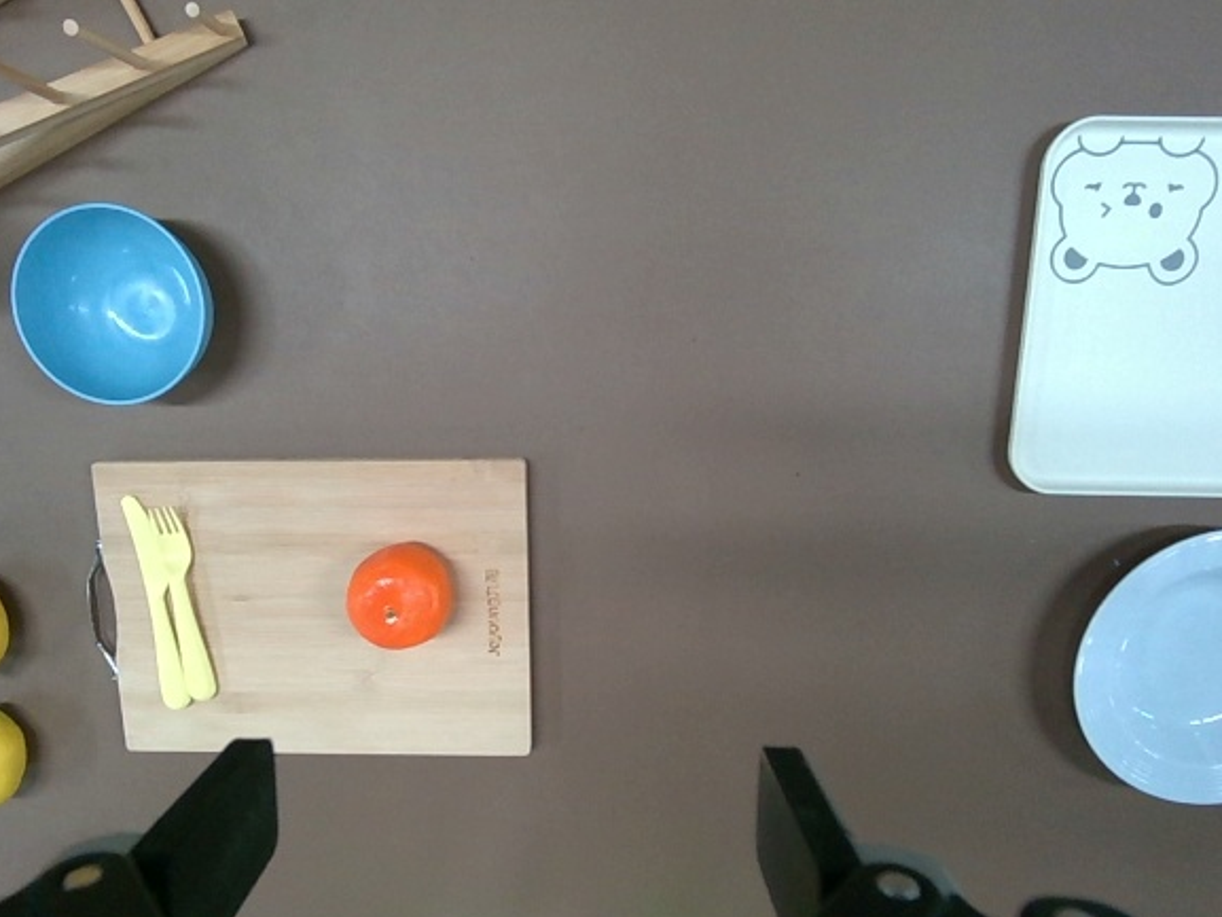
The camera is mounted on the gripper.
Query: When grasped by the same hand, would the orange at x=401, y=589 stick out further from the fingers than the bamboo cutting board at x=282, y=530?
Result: No
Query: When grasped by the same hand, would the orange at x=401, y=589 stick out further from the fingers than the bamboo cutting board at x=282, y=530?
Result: No
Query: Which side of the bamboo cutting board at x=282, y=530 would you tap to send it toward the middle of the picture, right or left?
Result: Left
